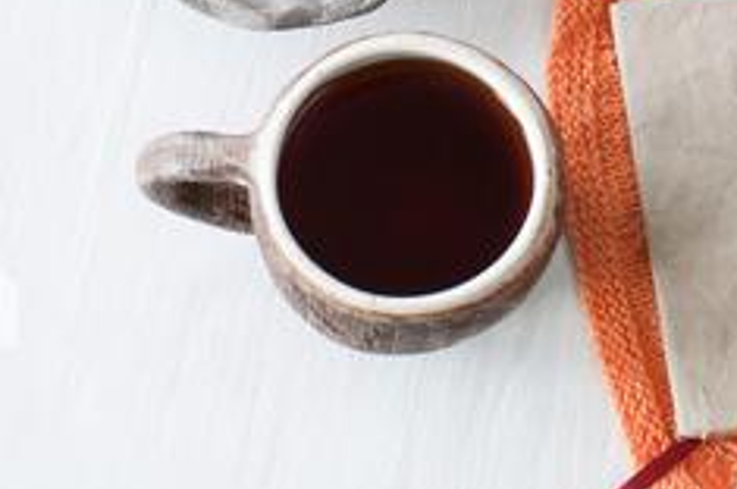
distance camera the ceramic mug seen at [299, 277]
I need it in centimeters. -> The camera is 105.0 centimeters from the ceramic mug seen at [299, 277].
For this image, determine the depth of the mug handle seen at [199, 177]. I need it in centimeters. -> It's 106.7 centimeters away.
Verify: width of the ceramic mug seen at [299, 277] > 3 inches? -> Yes
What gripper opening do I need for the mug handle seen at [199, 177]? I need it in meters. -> Maybe 0.027 meters.
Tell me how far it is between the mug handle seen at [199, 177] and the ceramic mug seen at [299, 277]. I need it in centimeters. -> Best guess: 4.6 centimeters.
